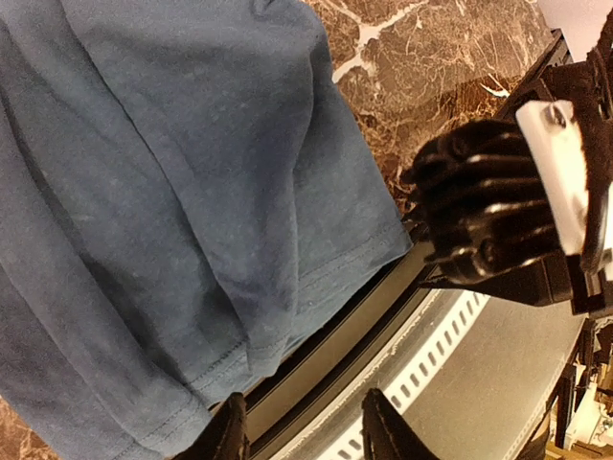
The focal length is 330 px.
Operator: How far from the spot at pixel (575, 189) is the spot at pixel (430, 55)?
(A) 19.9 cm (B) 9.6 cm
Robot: A
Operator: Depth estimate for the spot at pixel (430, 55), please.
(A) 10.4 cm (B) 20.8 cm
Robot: B
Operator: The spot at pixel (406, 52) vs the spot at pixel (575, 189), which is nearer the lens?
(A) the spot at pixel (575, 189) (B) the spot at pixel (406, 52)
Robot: A
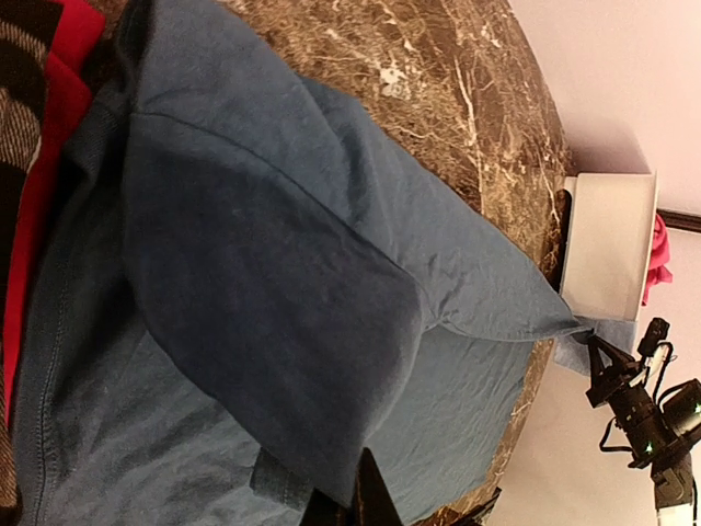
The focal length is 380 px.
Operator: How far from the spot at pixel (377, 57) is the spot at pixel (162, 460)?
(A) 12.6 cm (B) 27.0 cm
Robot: B
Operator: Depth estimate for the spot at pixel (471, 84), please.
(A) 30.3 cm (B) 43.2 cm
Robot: A
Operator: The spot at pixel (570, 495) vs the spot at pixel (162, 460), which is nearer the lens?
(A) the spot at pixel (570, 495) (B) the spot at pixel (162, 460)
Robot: B
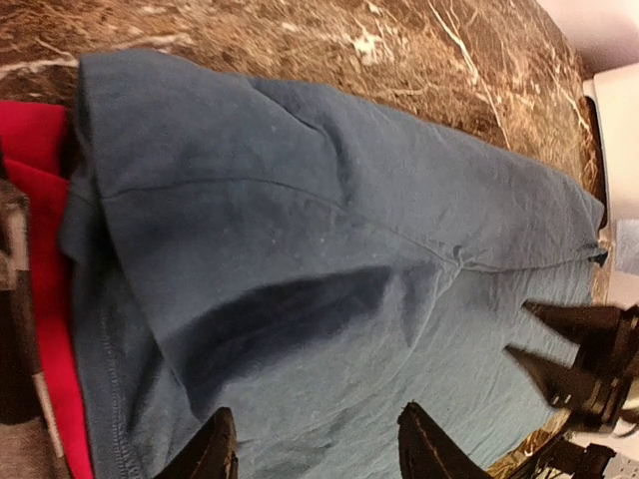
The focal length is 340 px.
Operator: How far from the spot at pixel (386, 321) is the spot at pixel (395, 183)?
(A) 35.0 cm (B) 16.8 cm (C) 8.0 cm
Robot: C
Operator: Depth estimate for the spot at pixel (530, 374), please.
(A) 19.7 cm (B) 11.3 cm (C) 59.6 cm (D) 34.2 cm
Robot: A
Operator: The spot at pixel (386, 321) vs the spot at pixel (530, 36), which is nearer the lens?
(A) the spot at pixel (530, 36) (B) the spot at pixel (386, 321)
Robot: B
